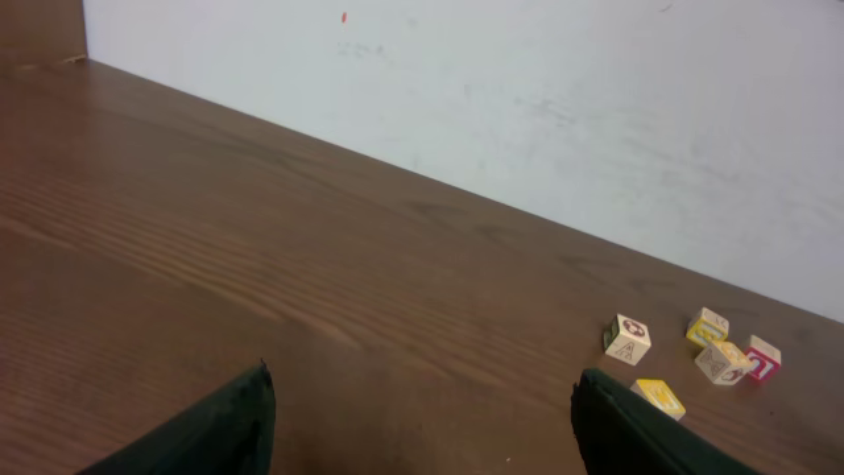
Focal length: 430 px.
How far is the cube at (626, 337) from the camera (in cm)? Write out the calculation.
True size ~ 3.7 cm
Edges: (619, 357), (634, 321)
Apparent size = sqrt((634 - 619)**2 + (357 - 321)**2) = 39 px
Depth = focal length * true size / apparent size = 430 * 3.7 / 39 = 40.8 cm
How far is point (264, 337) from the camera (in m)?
0.302
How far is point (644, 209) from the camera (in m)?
0.596
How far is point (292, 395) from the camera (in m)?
0.271
